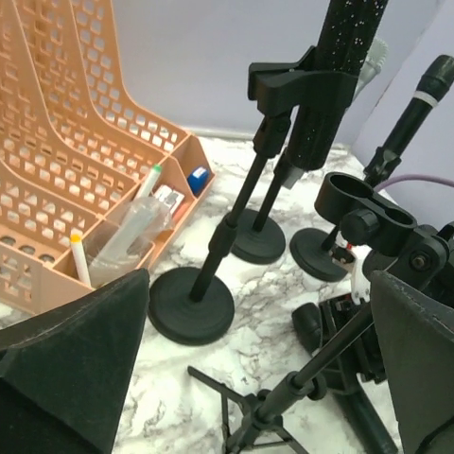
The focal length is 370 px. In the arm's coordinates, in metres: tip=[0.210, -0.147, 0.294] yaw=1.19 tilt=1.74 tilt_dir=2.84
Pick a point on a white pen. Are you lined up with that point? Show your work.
White pen: at (78, 254)
Going straight down, the gripper lands: below the image
Error right in the image ≈ -0.114 m
Error up in the image ≈ 0.150 m
Image right, in the arm's axes = (cos(yaw), sin(yaw)) = (cos(1.19), sin(1.19)) = (0.372, 0.928)
Image up, in the arm's axes = (-sin(yaw), cos(yaw)) = (-0.928, 0.372)
Move = error right × image right + error up × image up = -0.114 × (0.372, 0.928) + 0.150 × (-0.928, 0.372) = (-0.182, -0.050) m
Goal = tip + move = (0.210, -0.147) + (-0.182, -0.050) = (0.028, -0.197) m
Distance to move = √((-0.182)² + (-0.050)²) = 0.189 m
Lined up (within 0.02 m)? 0.189 ≥ 0.02, so no
